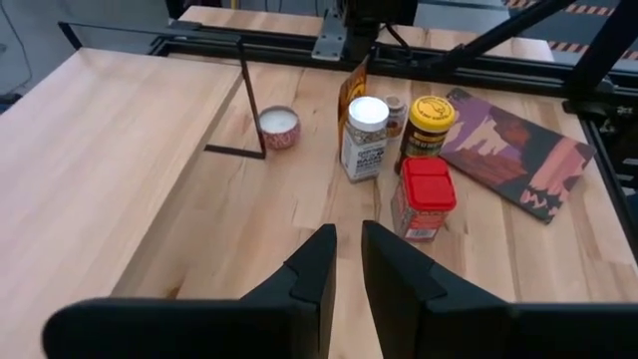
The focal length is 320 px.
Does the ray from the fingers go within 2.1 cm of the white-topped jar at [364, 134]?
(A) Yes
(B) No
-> (B)
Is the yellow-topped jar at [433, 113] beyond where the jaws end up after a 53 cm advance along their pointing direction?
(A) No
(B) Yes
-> (A)
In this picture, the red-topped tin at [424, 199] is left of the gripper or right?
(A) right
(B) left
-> (A)
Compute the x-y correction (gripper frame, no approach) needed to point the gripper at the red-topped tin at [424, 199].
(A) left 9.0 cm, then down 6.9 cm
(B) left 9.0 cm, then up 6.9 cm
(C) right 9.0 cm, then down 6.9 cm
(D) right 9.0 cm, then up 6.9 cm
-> (C)
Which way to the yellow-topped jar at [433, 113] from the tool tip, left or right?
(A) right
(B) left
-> (A)
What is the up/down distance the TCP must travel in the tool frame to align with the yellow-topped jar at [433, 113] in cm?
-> Up 0.6 cm
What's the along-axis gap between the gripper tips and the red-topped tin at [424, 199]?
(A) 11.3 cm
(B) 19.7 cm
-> (B)
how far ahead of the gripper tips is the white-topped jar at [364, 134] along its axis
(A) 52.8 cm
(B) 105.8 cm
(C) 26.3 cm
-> (C)
